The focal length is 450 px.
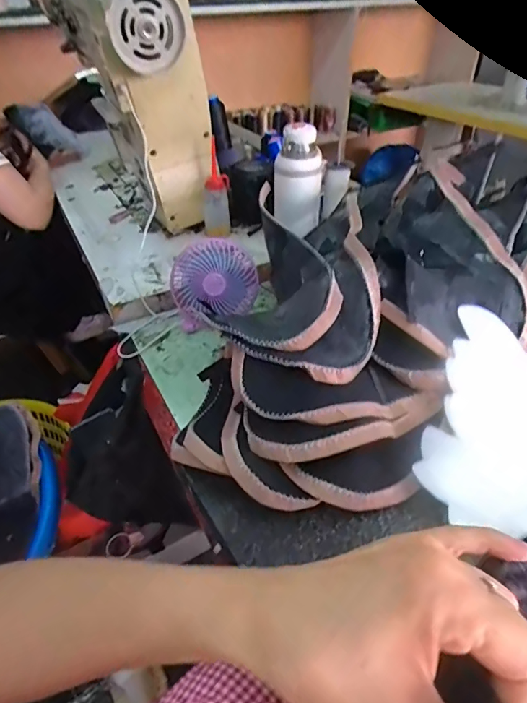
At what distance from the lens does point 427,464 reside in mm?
440

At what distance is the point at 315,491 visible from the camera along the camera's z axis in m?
0.421

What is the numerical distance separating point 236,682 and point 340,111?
88.76 inches

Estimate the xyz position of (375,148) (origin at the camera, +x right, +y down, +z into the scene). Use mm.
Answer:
(575, -1049, 2328)

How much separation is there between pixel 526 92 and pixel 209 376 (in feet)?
5.969

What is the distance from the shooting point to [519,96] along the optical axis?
5.588ft

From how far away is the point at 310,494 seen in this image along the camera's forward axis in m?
0.420

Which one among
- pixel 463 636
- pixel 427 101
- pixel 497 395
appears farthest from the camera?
pixel 427 101

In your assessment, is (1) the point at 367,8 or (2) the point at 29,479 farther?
(1) the point at 367,8

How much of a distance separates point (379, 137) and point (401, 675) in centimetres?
248.3

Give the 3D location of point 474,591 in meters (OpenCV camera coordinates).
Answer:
(0.073, 0.083, 0.158)

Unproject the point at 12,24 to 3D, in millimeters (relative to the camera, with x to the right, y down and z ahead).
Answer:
(-779, -1012, 1383)

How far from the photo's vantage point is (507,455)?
0.461m

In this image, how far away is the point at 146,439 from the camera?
0.663 metres

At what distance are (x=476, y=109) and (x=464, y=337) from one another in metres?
1.723

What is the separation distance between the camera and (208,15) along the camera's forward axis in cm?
165.8

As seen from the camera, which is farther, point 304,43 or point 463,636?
point 304,43

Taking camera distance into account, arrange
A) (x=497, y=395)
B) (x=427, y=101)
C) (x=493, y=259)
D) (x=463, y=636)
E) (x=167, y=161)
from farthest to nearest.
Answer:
(x=427, y=101)
(x=167, y=161)
(x=493, y=259)
(x=497, y=395)
(x=463, y=636)

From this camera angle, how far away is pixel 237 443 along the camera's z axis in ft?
1.550

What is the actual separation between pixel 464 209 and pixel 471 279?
0.133 m

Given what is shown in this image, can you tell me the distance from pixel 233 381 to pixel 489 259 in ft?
1.249

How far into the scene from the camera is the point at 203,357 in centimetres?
65.9

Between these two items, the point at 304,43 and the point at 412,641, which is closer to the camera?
the point at 412,641
